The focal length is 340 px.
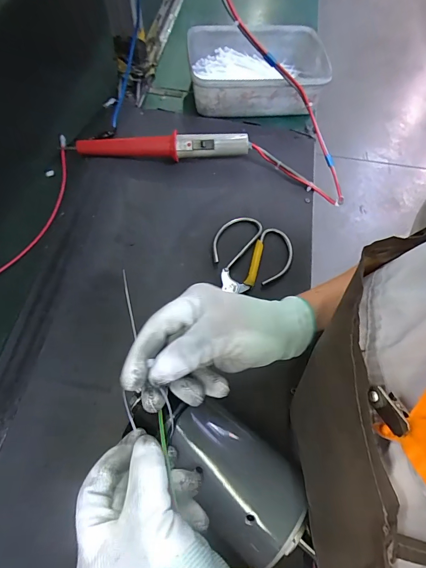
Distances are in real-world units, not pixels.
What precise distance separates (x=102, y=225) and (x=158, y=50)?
420 mm

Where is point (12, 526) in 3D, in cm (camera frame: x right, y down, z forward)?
(-18.0, 21.8, 30.2)

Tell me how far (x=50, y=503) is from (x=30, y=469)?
3.7 cm

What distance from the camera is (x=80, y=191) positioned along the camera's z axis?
478mm

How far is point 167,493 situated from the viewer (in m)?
0.221

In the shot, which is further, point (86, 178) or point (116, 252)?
point (86, 178)

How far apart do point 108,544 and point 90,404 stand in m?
0.164

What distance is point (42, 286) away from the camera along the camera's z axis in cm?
41.3

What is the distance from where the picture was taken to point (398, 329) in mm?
201

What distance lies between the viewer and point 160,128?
0.569 meters

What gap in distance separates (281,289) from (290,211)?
0.128m

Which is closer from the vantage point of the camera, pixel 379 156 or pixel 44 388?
pixel 44 388

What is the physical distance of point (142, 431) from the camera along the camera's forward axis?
0.856 ft

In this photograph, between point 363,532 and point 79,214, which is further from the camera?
point 79,214

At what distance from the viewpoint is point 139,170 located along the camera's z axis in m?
0.506

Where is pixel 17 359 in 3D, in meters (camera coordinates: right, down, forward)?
(-0.214, 0.083, 0.366)

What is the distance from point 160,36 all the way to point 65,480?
0.778 meters

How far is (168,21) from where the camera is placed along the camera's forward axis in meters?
0.699

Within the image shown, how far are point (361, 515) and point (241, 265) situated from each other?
0.296 meters

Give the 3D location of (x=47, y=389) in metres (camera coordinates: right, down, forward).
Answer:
(-0.174, 0.111, 0.352)

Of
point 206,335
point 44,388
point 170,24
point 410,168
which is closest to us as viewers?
point 206,335

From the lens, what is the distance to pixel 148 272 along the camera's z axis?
43.1 centimetres

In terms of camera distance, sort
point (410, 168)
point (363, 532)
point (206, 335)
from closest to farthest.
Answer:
point (363, 532)
point (206, 335)
point (410, 168)
